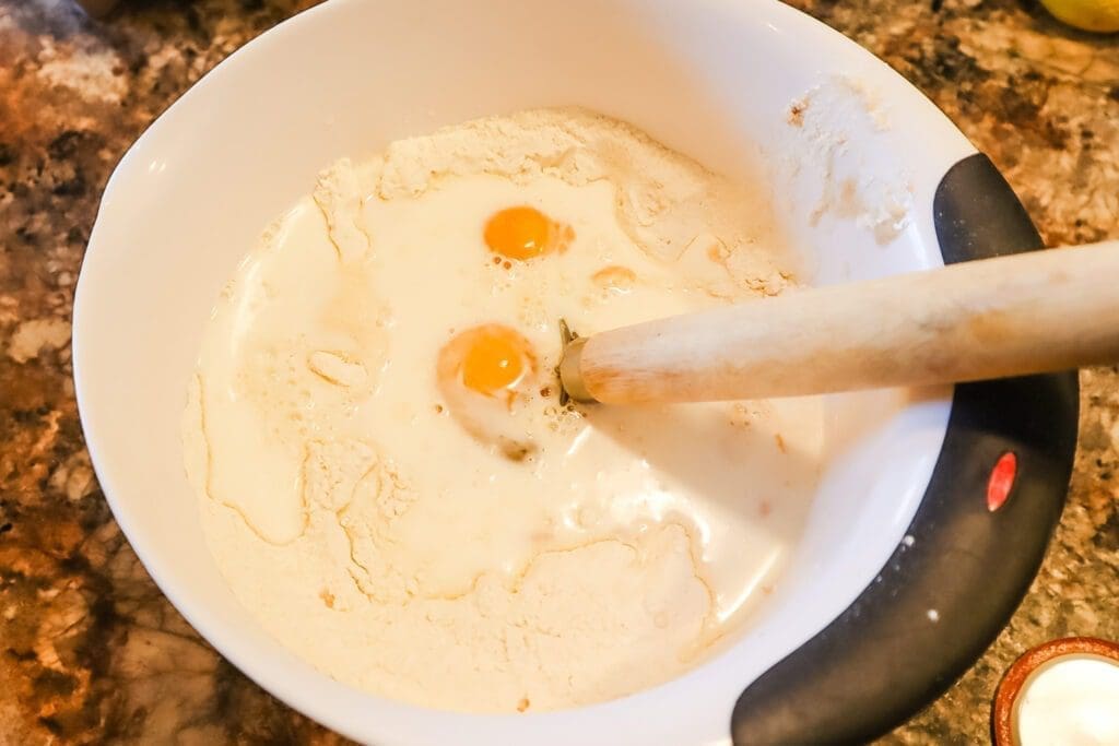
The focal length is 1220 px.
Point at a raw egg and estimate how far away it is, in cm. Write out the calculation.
Pixel: (490, 385)
Opposite edges: (474, 327), (507, 457)
Size in the image = √((507 − 474)² + (457 − 327)²) = 134 px
True size ≈ 4.9 cm
Distance = focal length × true size ÷ size in the image = 1220 × 4.9 ÷ 134 = 44.6 cm
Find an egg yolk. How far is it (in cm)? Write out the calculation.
Pixel: (487, 358)
Opposite edges: (439, 357), (531, 359)
Size in the image = √((531 − 439)² + (359 − 357)²) = 92 px
True size ≈ 3.4 cm
Distance = focal length × true size ÷ size in the image = 1220 × 3.4 ÷ 92 = 45.1 cm
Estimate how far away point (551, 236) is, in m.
0.480
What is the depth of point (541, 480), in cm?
43.8
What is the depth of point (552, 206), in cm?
48.6
